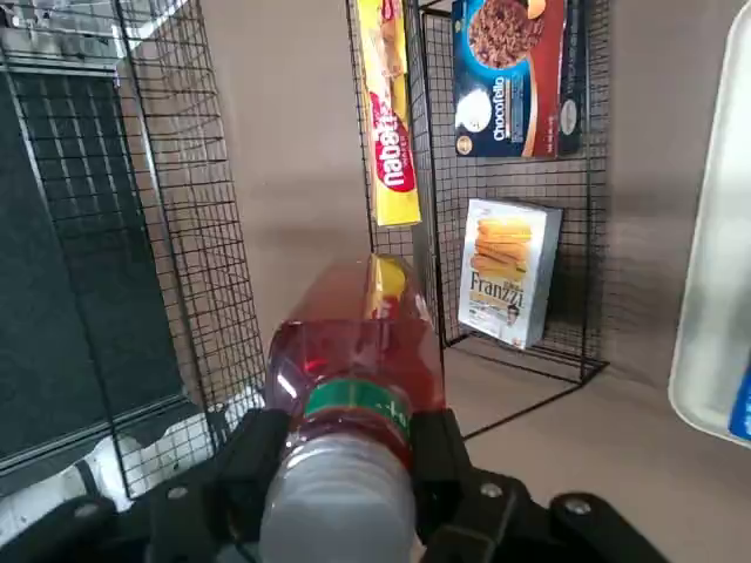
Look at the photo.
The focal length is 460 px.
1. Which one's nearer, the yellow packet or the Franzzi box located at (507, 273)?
the yellow packet
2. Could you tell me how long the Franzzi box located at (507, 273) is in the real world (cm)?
15.9 cm
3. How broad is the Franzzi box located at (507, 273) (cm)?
10.2 cm
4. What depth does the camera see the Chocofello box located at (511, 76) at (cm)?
43.1 cm
